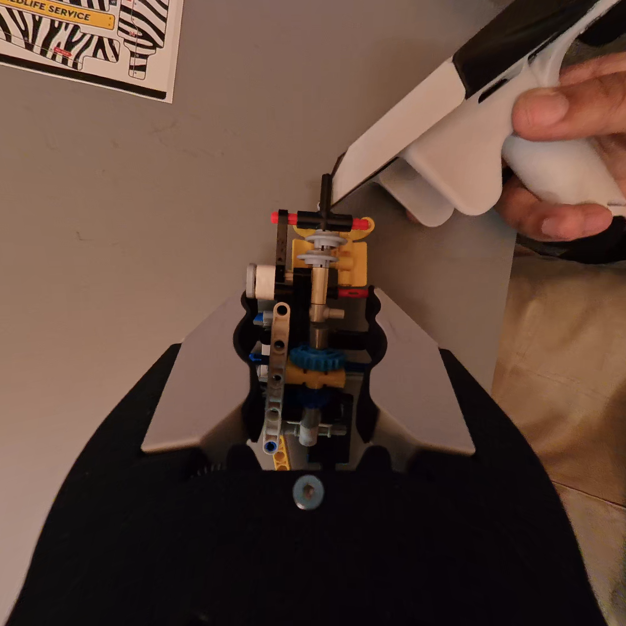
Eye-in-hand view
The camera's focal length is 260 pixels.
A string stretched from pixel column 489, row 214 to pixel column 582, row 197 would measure 5.5 cm.
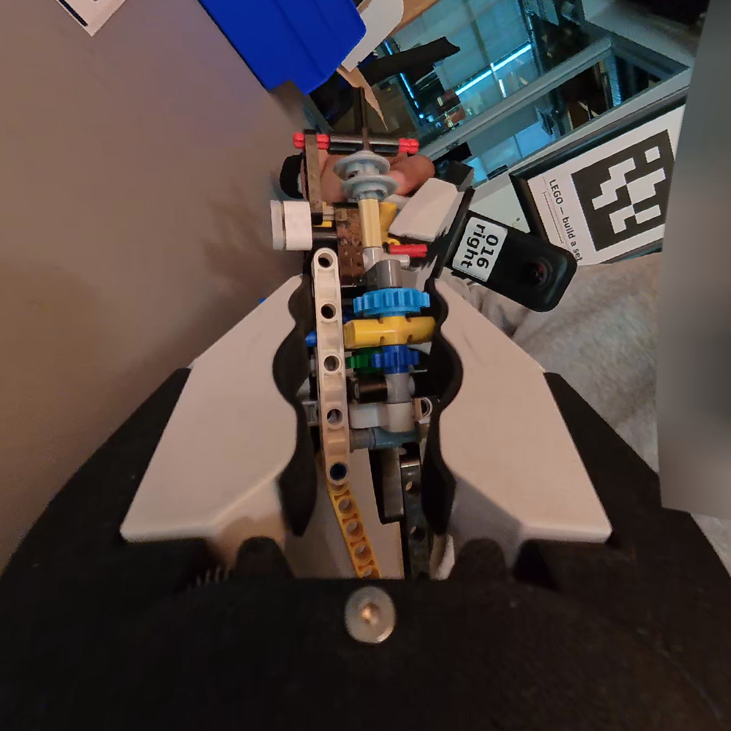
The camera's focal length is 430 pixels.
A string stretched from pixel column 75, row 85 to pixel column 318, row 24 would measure 24.7 cm.
